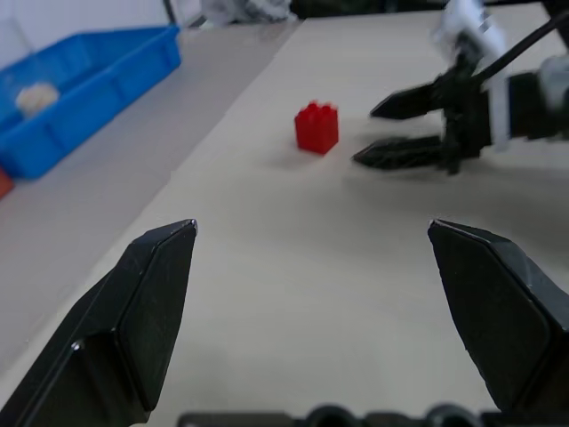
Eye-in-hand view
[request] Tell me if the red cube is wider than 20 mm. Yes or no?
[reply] Yes
